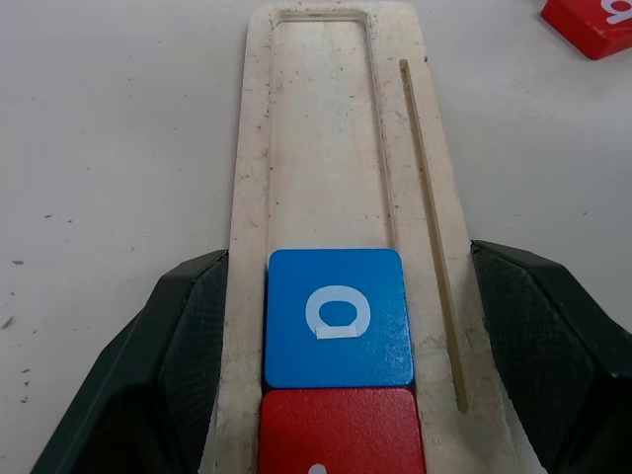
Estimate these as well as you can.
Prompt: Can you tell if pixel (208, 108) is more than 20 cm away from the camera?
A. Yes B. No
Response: B

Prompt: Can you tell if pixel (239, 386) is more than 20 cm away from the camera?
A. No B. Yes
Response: A

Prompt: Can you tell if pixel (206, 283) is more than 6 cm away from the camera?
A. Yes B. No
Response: A

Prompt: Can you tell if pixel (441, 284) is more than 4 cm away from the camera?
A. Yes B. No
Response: A

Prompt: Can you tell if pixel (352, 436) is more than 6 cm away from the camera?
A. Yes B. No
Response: A

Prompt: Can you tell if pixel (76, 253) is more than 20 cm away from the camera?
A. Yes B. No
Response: B

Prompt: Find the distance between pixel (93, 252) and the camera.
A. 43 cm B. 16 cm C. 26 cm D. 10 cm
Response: D

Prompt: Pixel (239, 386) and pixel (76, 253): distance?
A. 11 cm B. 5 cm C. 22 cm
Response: B

